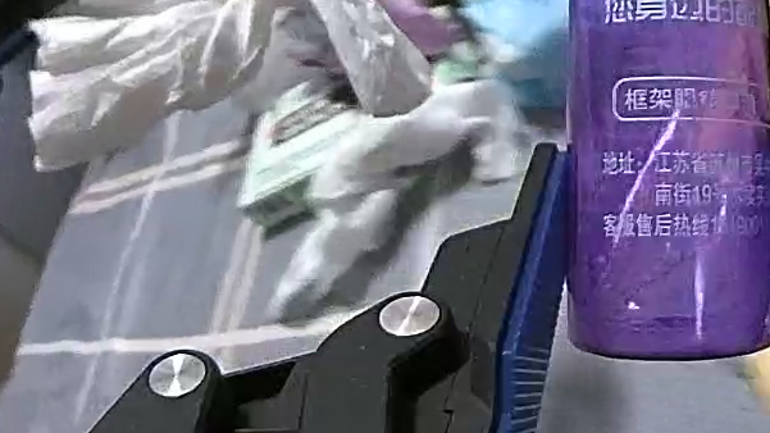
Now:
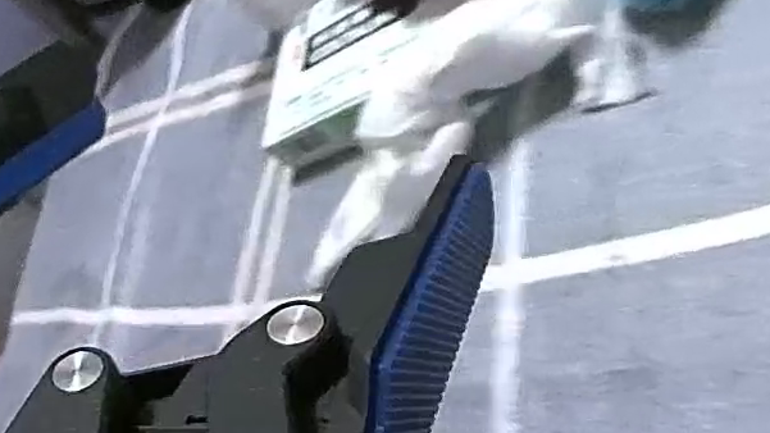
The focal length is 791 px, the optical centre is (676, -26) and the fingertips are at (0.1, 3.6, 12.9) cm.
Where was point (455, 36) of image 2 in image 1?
[385, 123]
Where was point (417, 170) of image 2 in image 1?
[352, 225]
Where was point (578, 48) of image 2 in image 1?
[477, 134]
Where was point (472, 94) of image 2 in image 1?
[398, 168]
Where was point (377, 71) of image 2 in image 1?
[329, 149]
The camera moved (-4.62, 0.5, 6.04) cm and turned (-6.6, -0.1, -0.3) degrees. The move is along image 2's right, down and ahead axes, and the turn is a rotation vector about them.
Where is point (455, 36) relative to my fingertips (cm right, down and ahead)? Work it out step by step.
Same point in image 1: (385, 123)
Lens distortion: too large to triangulate
Depth ≈ 23.4 cm
Right of the camera ≈ -6.7 cm
Down from the camera ≈ 1.9 cm
From the fingertips = (right, down, depth) - fingertips = (-6.7, 1.9, 23.4) - (0.1, 3.6, 12.9) = (-6.8, -1.7, 10.5) cm
Would the fingertips close on that exact spot? no
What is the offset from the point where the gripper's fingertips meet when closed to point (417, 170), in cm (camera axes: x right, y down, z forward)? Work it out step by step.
Same point in image 1: (352, 225)
Lens distortion: too large to triangulate
Depth ≈ 22.4 cm
Right of the camera ≈ -7.8 cm
Down from the camera ≈ 5.9 cm
From the fingertips = (right, down, depth) - fingertips = (-7.8, 5.9, 22.4) - (0.1, 3.6, 12.9) = (-7.9, 2.3, 9.5) cm
Would the fingertips close on that exact spot? no
